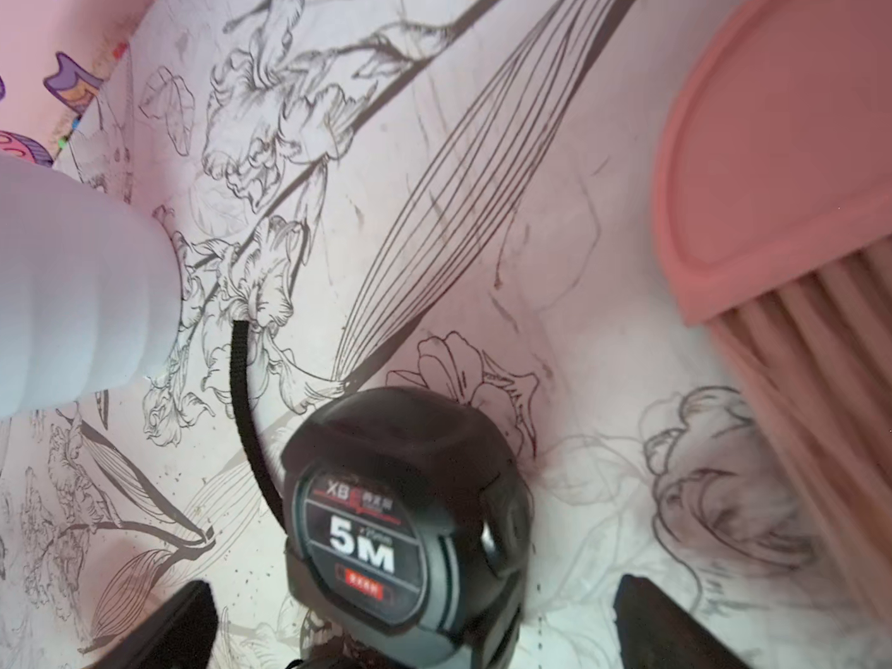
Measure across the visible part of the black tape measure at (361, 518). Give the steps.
True size ≈ 6.5 cm
Endpoints: (326, 617), (410, 387)
Apparent size = √((410 − 326)² + (617 − 387)²) = 245 px
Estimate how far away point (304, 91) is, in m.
0.172
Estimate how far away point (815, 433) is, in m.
0.084
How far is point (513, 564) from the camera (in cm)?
10.3
